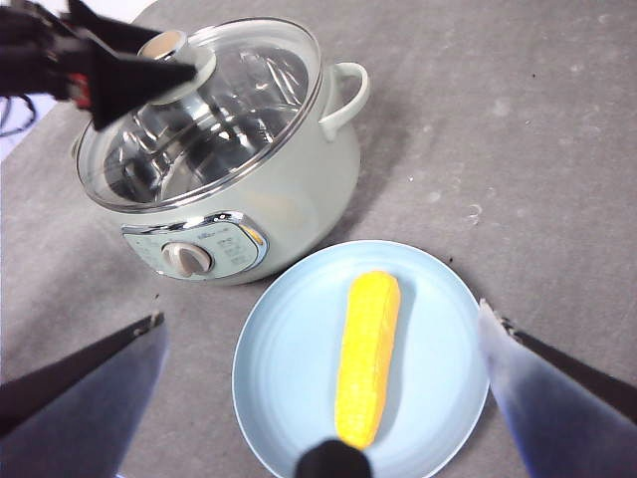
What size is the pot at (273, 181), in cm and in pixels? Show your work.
Real span ≈ 24.7 cm
Opposite edges: (149, 265), (310, 32)
Span in the image = √((310 − 149)² + (265 − 32)²) = 283 px
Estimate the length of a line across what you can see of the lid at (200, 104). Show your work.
Real span ≈ 23.5 cm
Opposite edges: (81, 181), (310, 34)
Span in the image = √((310 − 81)² + (181 − 34)²) = 272 px
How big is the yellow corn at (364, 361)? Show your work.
Real span ≈ 12.8 cm
Opposite edges: (353, 445), (378, 271)
Span in the image = √((378 − 353)² + (445 − 271)²) = 176 px
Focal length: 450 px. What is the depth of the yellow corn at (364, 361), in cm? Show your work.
Depth = focal length × real span ÷ span in the image = 450 × 12.8 ÷ 176 = 32.7 cm
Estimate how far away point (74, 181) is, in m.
0.654
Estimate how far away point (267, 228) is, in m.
0.368
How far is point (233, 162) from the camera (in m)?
0.496
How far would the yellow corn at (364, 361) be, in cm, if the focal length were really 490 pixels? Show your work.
Depth = focal length × real span ÷ span in the image = 490 × 12.8 ÷ 176 = 35.6 cm
